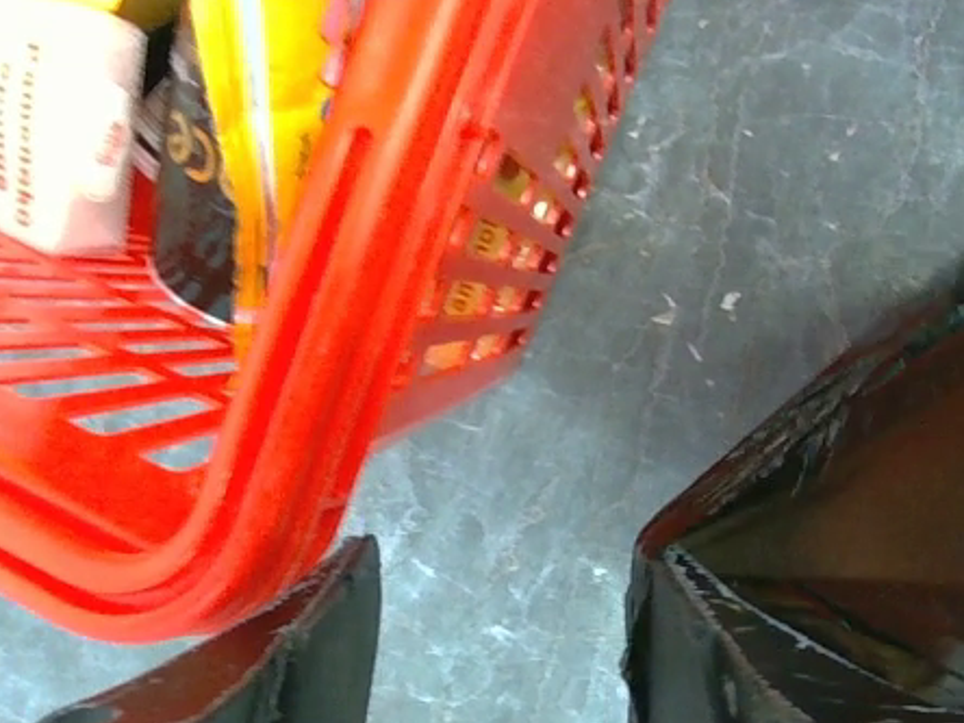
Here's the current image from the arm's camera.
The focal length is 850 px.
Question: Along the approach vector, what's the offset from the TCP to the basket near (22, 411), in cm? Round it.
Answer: Something like 2 cm.

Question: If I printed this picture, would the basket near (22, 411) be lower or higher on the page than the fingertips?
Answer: The basket near (22, 411) is higher in the picture.

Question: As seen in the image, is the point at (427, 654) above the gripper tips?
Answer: Nope.

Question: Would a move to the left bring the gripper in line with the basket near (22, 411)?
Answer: yep

